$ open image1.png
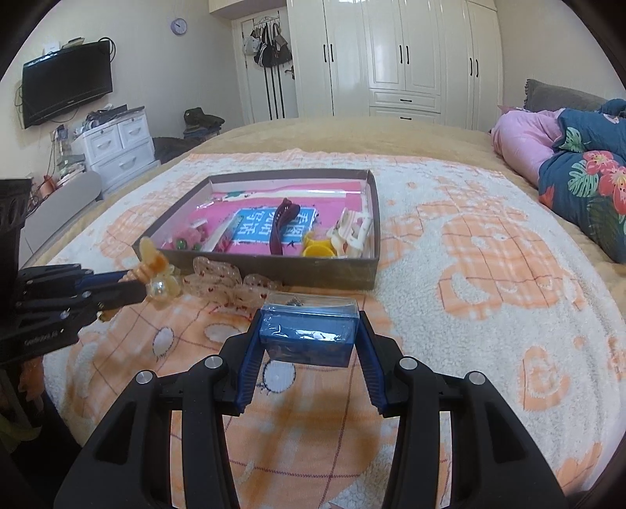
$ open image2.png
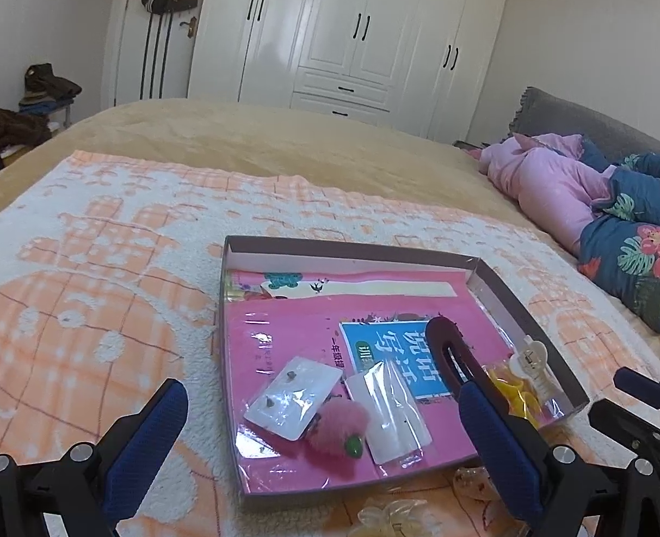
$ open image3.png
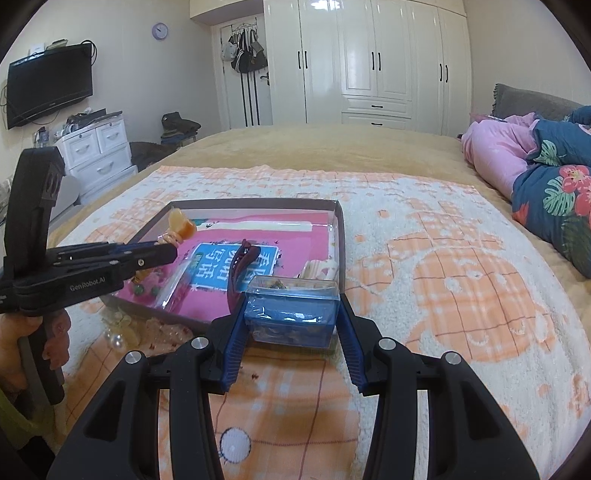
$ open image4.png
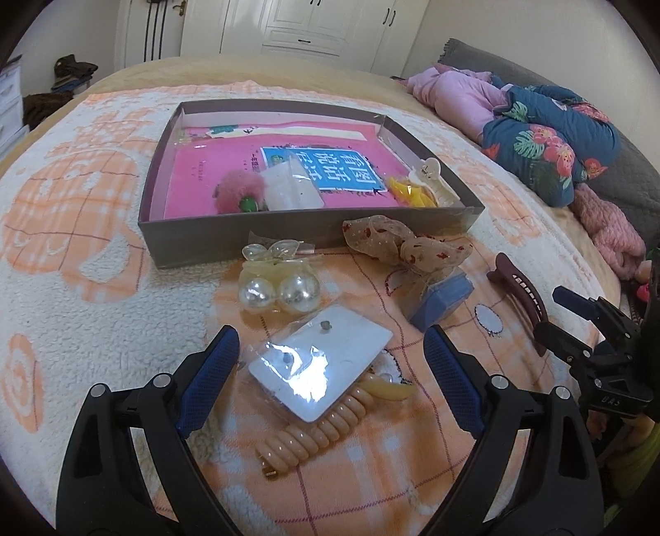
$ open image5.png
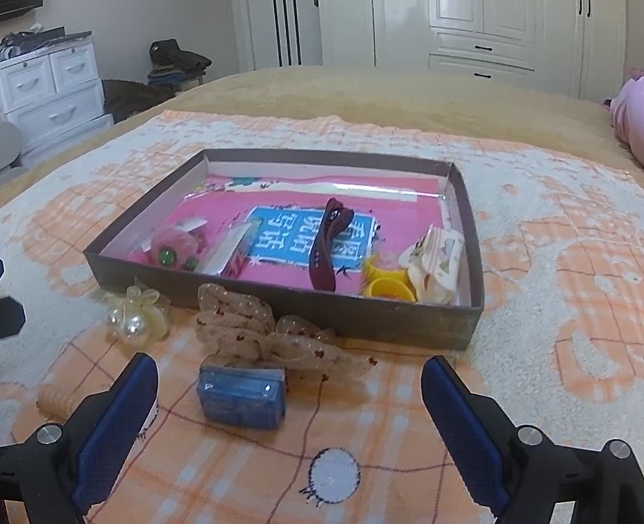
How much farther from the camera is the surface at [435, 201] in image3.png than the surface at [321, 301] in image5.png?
20.0 centimeters
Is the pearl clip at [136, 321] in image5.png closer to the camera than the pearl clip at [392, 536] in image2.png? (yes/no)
no
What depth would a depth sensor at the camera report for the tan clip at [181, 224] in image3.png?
about 19.2 centimeters
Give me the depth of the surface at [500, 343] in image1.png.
about 14.5 centimeters
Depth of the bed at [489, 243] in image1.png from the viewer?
about 25.4 centimeters
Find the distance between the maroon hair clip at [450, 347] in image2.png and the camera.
about 28.0 centimeters
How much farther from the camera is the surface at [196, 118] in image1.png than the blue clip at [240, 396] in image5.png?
177.4 centimeters
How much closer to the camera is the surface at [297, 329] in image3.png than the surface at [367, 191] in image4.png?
15.0 centimeters
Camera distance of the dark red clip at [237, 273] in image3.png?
about 25.2 centimeters
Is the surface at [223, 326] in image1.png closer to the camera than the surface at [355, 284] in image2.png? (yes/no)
yes
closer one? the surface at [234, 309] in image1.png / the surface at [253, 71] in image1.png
the surface at [234, 309] in image1.png
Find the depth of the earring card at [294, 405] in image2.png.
about 19.5 centimeters
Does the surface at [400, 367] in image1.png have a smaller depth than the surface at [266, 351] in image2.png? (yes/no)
yes
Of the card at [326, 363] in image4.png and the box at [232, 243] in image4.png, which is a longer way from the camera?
the box
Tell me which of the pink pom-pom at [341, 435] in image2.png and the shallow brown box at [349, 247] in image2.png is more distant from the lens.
the shallow brown box
